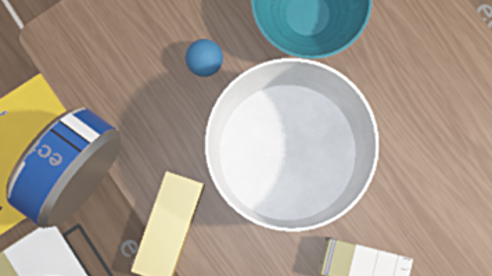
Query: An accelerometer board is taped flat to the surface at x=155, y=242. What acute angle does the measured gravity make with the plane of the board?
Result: 90 degrees
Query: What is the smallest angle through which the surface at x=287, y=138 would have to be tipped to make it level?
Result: 0 degrees
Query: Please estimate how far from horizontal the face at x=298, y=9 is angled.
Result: 0 degrees
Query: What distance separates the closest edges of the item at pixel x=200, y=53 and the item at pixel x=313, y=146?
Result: 1 inch
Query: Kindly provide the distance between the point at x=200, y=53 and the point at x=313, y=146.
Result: 4 inches
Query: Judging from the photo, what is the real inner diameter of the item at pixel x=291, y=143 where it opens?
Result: 4 inches
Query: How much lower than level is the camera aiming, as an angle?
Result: 84 degrees
